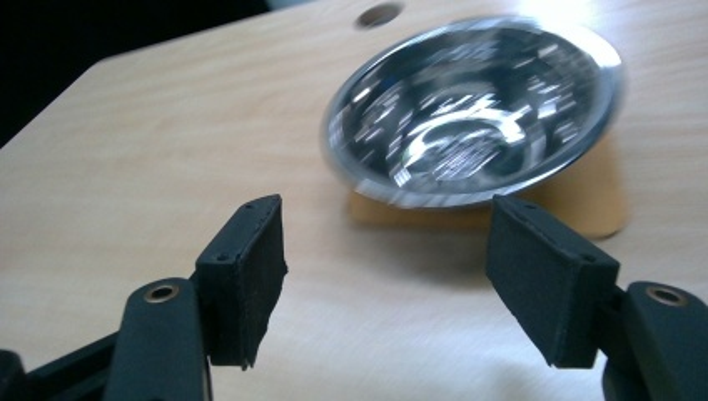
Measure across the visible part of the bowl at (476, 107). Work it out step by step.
True span ≈ 13.8 cm
Edges: (328, 154), (619, 67)
Span in pixels = √((619 - 328)² + (154 - 67)²) = 304 px
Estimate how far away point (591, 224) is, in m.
0.16
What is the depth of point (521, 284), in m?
0.08
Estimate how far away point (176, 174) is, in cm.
31.4
